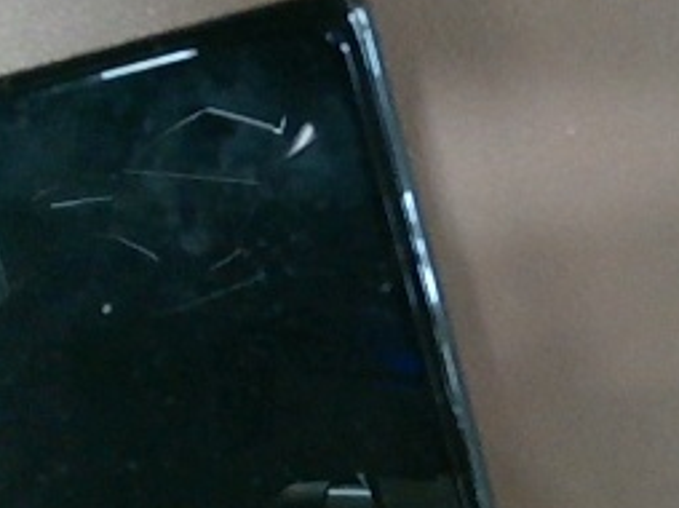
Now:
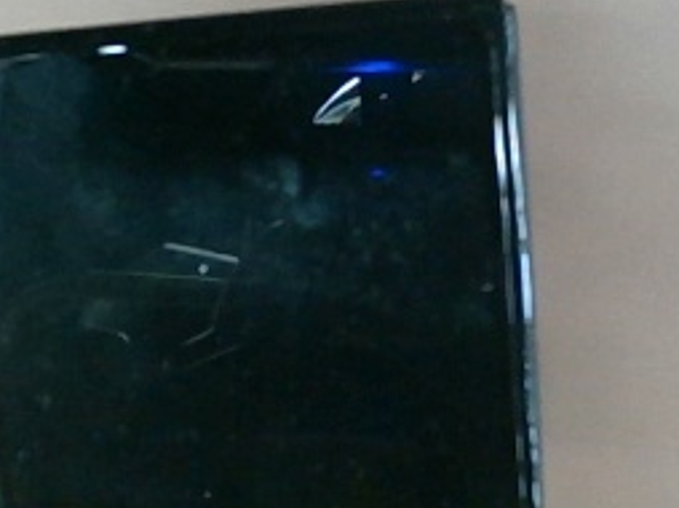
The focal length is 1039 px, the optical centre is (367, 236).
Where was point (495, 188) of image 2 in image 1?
moved
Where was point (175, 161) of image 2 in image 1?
moved
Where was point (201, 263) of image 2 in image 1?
moved
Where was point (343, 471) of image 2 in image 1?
moved
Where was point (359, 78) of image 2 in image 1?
moved
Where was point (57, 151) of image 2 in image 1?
moved
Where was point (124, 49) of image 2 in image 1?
moved
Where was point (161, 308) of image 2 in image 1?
moved
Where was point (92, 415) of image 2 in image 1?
moved
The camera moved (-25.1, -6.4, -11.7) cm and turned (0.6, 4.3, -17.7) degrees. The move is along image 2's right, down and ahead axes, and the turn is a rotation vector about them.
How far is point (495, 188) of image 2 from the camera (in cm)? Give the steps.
Match in image 1: it moved, so can't triangulate
Estimated depth ≈ 11.2 cm
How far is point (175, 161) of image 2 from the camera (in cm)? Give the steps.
Match in image 1: it moved, so can't triangulate
Estimated depth ≈ 11.5 cm
